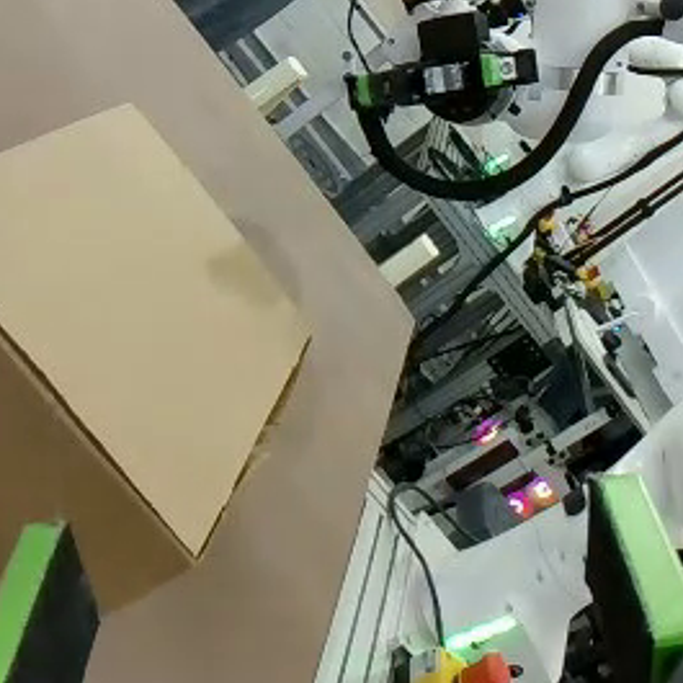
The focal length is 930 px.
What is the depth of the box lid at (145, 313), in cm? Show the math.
Actual span ≈ 17.7 cm
Opposite edges: (10, 149), (253, 443)
Span in the image = √((253 − 10)² + (443 − 149)²) = 381 px
Depth = focal length × actual span ÷ span in the image = 930 × 17.7 ÷ 381 = 43.2 cm
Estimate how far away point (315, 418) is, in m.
0.706
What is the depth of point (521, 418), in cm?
272.0
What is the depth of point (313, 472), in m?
0.651
